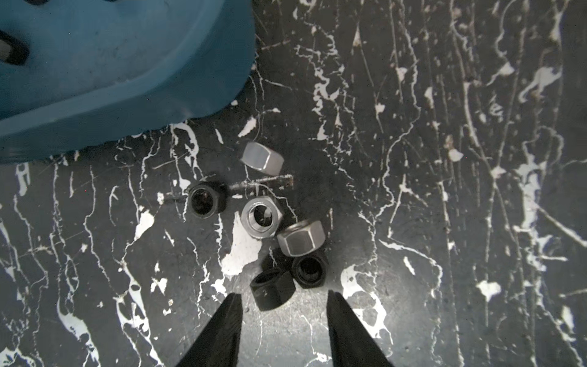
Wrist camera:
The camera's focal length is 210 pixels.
> Cutting away the image from the top down, is the silver nut seen at 263,159 gone before the black nut seen at 272,284?
(A) no (B) yes
(B)
> If you slide a sheet of paper down over the printed photo from its top edge, which of the silver nut seen at 263,159 or the black nut seen at 272,284 gets hidden first?
(A) the black nut (B) the silver nut
(B)
